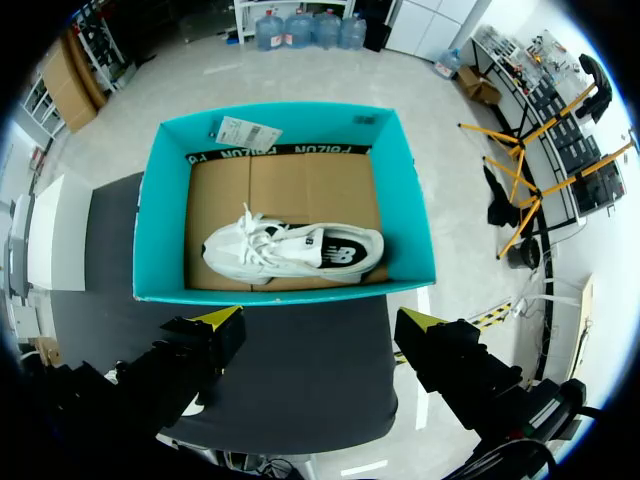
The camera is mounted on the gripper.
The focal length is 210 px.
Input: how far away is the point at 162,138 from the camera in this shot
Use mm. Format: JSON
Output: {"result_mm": 256}
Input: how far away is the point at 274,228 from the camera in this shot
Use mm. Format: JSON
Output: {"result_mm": 314}
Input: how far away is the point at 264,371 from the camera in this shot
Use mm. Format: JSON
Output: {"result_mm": 330}
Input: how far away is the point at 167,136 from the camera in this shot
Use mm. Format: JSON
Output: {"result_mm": 270}
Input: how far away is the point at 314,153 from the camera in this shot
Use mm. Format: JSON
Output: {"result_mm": 421}
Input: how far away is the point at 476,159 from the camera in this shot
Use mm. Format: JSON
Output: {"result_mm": 1498}
